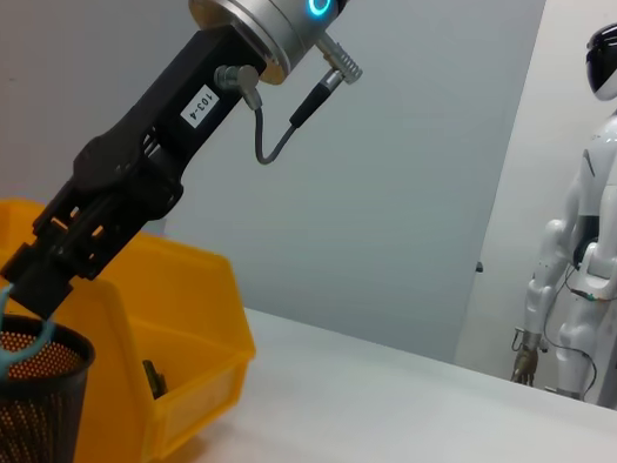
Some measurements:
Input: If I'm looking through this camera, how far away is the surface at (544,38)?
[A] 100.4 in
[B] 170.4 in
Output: [A] 100.4 in
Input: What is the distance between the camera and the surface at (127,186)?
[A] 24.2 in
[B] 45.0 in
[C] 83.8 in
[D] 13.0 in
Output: [D] 13.0 in
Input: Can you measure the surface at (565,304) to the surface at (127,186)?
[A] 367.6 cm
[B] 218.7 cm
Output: [B] 218.7 cm
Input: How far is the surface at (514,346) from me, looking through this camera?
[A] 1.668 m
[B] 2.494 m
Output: [B] 2.494 m
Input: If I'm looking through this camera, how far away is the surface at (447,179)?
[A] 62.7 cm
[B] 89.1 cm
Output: [B] 89.1 cm
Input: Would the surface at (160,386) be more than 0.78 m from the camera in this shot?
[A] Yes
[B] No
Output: [B] No
